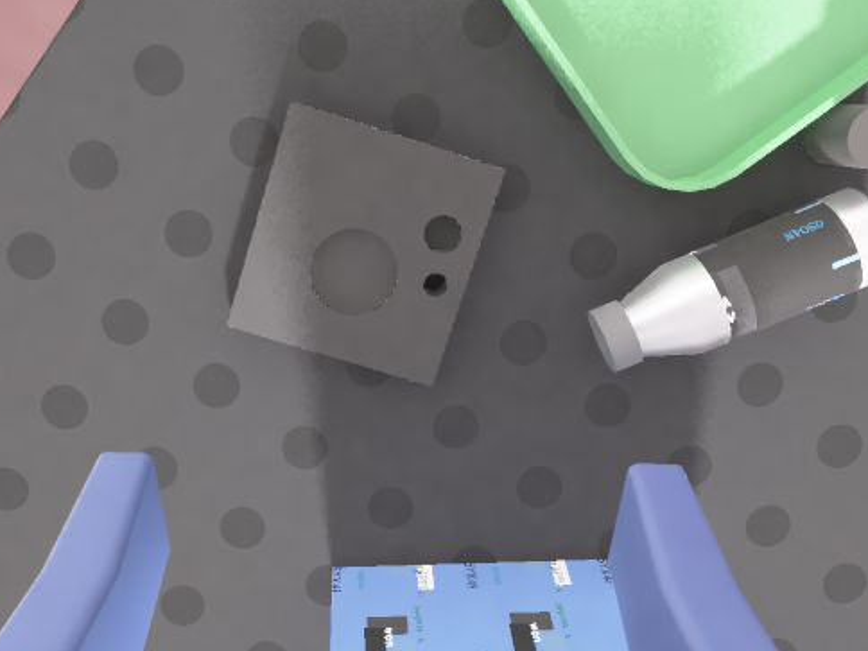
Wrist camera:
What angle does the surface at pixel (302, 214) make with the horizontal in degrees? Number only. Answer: 0
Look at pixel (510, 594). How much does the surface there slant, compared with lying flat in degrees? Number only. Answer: 76
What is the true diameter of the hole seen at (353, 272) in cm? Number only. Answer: 4.0
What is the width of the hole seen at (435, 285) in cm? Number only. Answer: 1.1
